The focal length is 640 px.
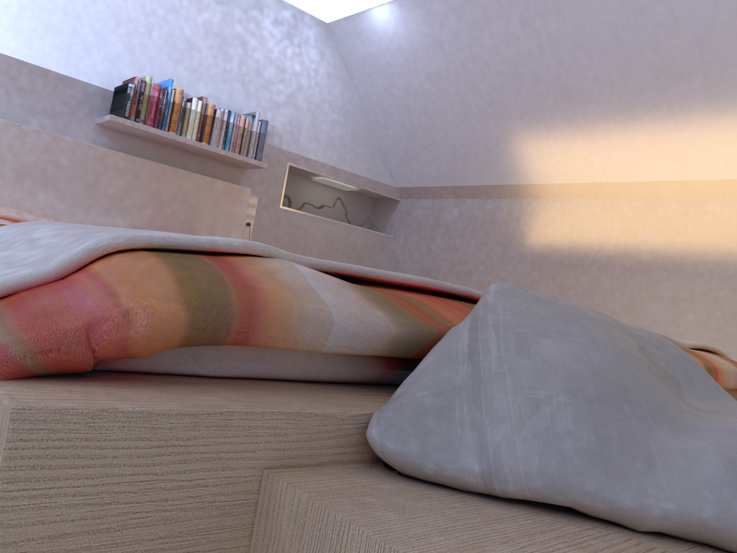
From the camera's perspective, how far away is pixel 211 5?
3.68 meters

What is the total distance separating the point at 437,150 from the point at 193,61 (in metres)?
1.61

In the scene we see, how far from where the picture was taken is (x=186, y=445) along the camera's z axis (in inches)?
20.6

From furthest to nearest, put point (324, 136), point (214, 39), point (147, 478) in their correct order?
point (324, 136)
point (214, 39)
point (147, 478)

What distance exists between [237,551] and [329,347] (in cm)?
24

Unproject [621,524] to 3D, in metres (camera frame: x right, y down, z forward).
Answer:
(0.23, 0.23, 0.58)

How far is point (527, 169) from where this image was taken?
3.79 m

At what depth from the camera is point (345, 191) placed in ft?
15.8

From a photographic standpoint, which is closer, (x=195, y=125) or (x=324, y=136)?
(x=195, y=125)

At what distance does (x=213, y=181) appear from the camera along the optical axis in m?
3.68

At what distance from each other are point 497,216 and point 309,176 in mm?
1356

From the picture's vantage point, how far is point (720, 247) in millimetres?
3051

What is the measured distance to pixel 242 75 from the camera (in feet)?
12.6

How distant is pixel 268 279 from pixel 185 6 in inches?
133

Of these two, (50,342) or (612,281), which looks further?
(612,281)

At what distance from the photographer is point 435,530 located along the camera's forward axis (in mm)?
494

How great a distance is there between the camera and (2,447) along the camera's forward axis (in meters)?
0.44

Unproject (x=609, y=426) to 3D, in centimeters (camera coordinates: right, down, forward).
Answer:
(23, 14, 61)

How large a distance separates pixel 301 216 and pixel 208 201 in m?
0.73

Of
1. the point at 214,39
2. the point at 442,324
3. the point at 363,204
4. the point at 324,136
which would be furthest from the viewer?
the point at 363,204

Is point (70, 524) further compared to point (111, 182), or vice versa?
point (111, 182)

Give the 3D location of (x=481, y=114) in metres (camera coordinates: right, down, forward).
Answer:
(0.67, -0.96, 3.78)

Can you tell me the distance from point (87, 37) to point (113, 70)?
190 millimetres
